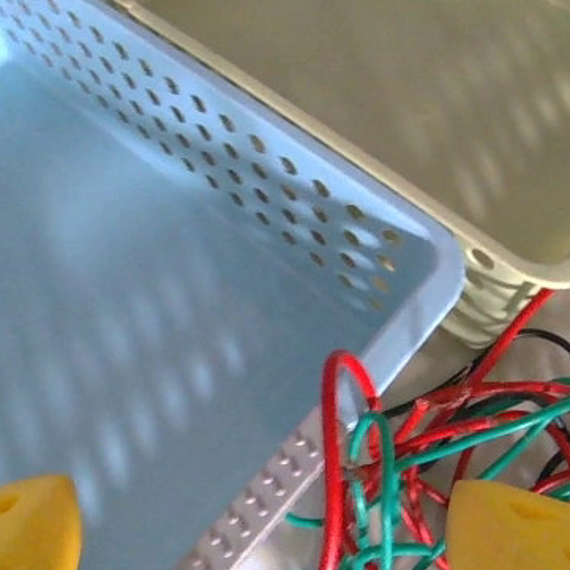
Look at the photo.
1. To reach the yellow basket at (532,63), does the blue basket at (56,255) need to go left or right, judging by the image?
Right
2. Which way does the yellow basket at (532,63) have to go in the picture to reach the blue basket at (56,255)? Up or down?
Down
